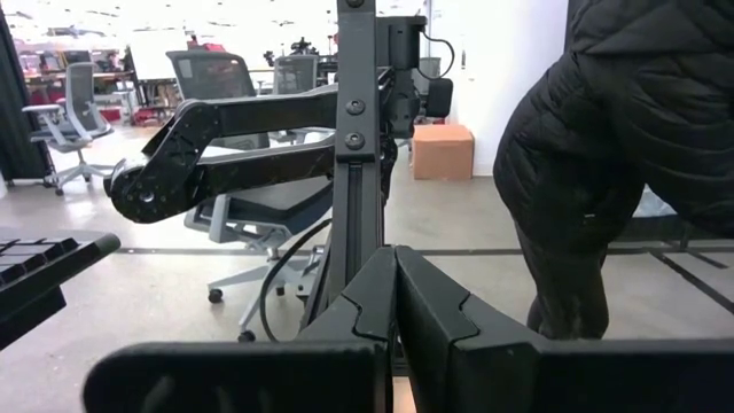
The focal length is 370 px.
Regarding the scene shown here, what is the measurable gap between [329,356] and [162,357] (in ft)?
0.051

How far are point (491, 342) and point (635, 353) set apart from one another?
2.4 centimetres

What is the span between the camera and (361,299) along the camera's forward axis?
0.235ft

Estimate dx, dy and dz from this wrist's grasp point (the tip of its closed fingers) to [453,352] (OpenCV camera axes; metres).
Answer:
(0.003, 0.004, -0.051)

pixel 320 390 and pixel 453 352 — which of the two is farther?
pixel 453 352

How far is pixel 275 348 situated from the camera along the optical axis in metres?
0.034

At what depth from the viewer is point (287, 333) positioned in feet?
4.274

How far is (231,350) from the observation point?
0.034m

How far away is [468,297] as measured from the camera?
0.072 meters

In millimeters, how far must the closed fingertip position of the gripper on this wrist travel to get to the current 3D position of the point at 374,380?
76

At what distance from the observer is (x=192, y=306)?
59.25 inches

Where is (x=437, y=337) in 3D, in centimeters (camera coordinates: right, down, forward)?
(1.3, 2.3, 6.6)

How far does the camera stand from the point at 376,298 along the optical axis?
0.237 feet

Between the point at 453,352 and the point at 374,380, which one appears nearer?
the point at 374,380

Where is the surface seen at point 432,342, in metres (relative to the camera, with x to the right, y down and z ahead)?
(0.013, 0.025, 0.069)

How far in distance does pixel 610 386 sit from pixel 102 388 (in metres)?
0.048

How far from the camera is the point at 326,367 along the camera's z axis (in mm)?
34

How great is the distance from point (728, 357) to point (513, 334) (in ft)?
0.089

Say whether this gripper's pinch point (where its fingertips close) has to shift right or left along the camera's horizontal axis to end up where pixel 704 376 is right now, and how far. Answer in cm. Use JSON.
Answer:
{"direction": "right", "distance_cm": 2.1}

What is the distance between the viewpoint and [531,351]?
1.43 inches

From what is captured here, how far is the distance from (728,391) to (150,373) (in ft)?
0.177

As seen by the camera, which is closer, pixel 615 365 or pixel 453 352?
pixel 615 365

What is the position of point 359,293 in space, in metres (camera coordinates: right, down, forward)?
(-0.001, 0.017, 0.074)
